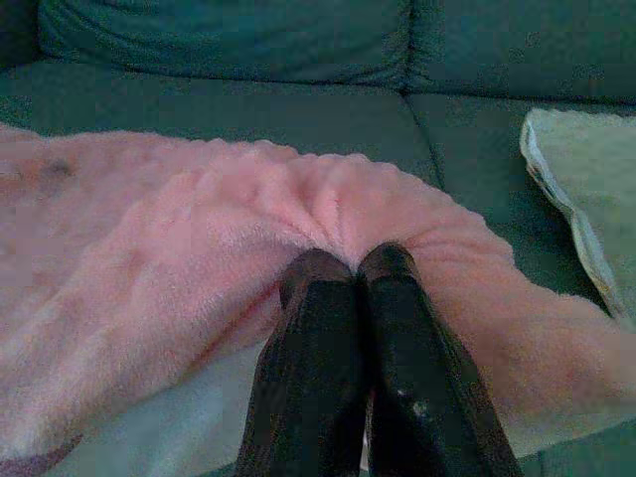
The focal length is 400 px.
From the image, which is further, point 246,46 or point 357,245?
point 246,46

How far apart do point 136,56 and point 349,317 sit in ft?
1.725

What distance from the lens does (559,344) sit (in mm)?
80

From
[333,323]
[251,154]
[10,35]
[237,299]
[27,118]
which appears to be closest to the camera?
[333,323]

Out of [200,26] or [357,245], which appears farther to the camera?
[200,26]

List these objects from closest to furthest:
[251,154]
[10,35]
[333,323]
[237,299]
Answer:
[333,323] → [237,299] → [251,154] → [10,35]

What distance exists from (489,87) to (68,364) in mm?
563

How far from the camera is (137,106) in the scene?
16.83 inches

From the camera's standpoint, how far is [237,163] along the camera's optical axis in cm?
13.4

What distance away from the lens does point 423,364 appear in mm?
60

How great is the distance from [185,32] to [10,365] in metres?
0.478

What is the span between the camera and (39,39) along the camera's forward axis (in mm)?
505

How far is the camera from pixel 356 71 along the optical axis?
0.512m

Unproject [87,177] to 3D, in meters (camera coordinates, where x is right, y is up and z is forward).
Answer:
(-0.095, 0.023, 0.163)

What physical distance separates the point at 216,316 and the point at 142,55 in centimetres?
49.5

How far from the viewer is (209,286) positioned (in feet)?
0.298

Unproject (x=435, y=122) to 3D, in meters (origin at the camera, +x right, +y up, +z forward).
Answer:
(0.134, 0.129, 0.462)

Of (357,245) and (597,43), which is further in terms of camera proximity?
(597,43)

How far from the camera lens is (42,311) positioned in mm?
91

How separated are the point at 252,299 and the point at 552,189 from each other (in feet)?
0.994

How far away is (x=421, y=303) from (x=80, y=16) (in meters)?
0.572

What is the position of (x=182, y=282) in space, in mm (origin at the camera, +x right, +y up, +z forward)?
(-31, -11, 90)

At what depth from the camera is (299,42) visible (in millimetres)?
482
